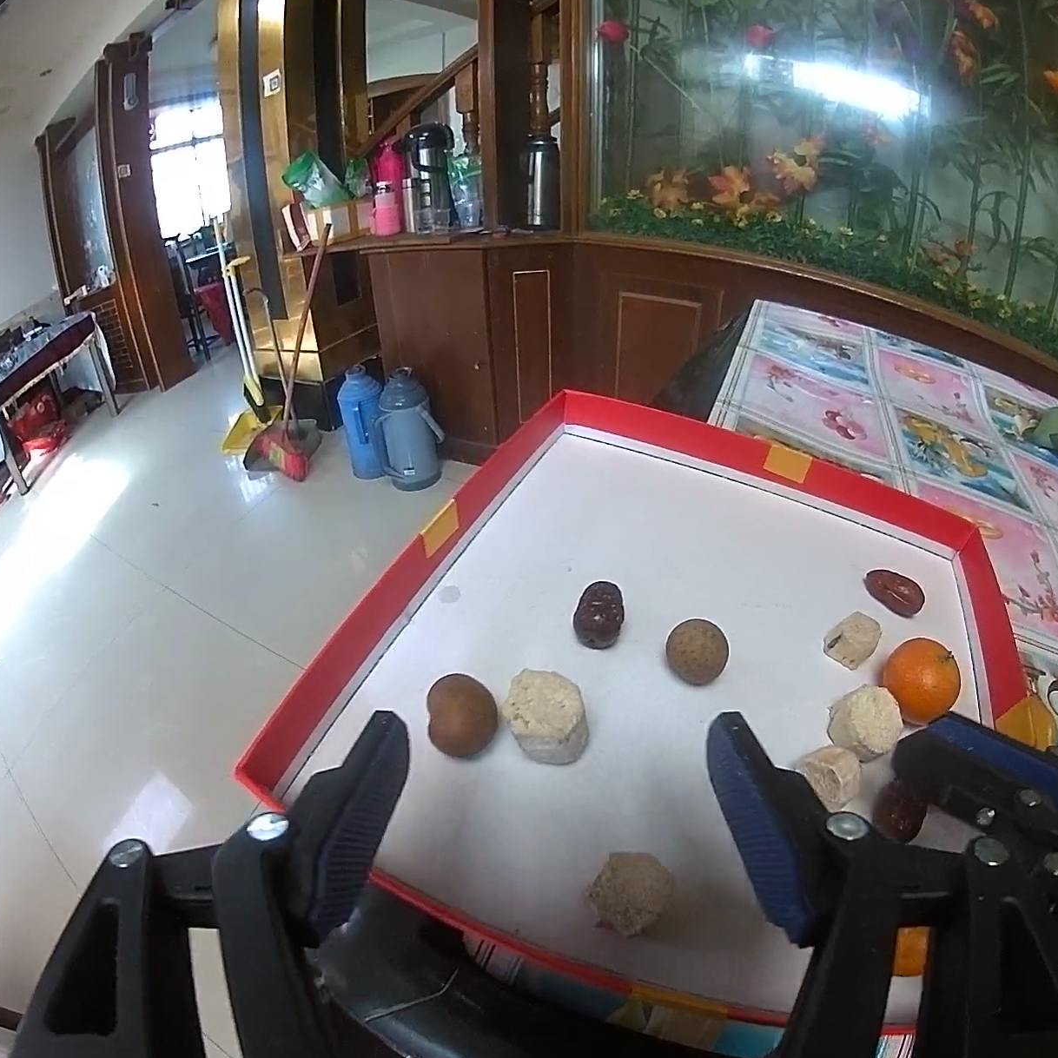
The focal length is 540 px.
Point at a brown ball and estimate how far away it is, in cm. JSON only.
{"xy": [459, 702], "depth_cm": 15.9}
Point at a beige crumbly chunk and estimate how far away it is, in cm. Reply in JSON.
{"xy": [850, 643], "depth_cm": 19.2}
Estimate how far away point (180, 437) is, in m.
2.023
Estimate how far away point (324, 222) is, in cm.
131.6
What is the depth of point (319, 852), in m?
0.067
